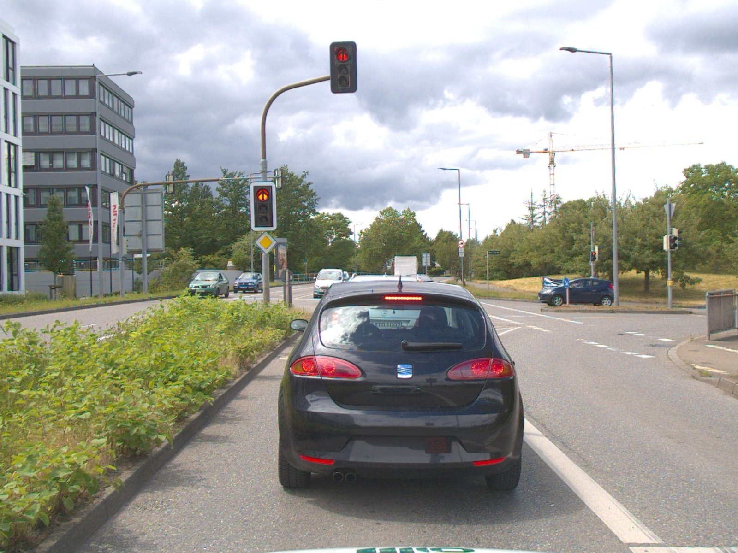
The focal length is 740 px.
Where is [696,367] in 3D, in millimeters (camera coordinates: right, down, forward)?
(5422, 1428, 12287)

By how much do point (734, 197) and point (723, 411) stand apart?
60.6m

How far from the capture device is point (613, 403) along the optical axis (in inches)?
353

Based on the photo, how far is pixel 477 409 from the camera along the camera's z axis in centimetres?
484

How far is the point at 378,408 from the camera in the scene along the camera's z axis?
4713mm

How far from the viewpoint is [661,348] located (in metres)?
15.7

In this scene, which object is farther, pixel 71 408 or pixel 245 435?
pixel 245 435

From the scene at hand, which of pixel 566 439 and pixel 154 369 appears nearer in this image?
pixel 566 439

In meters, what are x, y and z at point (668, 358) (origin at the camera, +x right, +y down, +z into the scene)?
(5.53, 1.44, 13.72)

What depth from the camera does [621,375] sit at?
1144 cm

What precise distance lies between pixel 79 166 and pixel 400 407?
244 feet

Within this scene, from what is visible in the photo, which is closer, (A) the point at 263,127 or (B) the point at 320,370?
(B) the point at 320,370

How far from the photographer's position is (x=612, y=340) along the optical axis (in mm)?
17521

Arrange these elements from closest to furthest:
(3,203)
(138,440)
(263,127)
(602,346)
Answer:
(138,440), (602,346), (263,127), (3,203)

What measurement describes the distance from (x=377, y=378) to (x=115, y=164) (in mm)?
79113

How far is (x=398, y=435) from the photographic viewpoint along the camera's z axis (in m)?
4.71

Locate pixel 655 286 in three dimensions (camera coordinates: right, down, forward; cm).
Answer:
(2009, 67, 5202)

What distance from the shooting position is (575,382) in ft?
35.1

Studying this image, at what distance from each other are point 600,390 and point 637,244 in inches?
1434

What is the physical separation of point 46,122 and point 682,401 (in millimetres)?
75803

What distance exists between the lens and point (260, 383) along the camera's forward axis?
1040cm

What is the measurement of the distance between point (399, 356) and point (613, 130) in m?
28.9

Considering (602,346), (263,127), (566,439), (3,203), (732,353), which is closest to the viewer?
(566,439)
